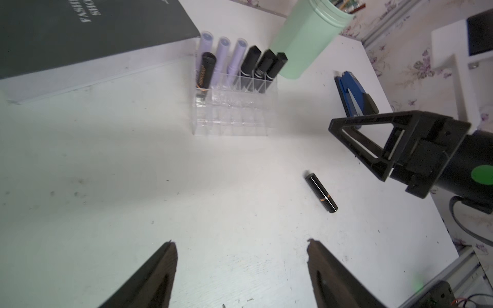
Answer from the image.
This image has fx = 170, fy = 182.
Q1. Does the hand's line of travel pass the organizer near (231, 125) at a distance of 4 cm or less? Return a boolean.
A1. True

Q2. Going 10 cm along the direction the fingers point: short of the organizer near (231, 125) still? Return a boolean.
A2. True

